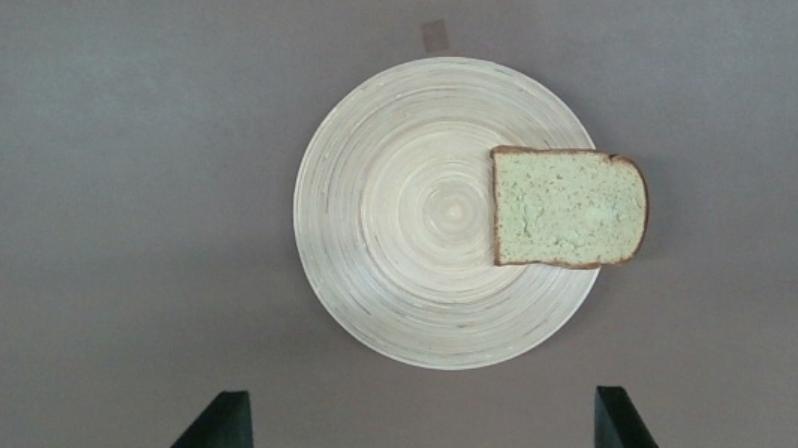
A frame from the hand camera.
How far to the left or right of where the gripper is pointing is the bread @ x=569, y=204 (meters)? right by 0.108 meters
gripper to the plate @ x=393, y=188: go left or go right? left
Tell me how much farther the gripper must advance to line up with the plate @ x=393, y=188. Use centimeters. roughly 42.0 centimeters
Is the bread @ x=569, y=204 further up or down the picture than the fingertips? up
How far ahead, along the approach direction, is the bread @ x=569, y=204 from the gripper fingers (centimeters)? roughly 37.3 centimeters
